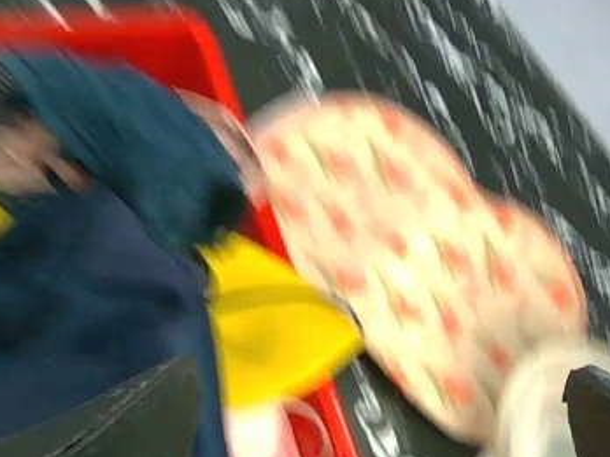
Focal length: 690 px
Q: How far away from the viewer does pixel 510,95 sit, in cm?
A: 68.4 cm.
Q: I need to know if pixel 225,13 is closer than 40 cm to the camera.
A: No.
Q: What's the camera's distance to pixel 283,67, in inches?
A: 24.3 in.
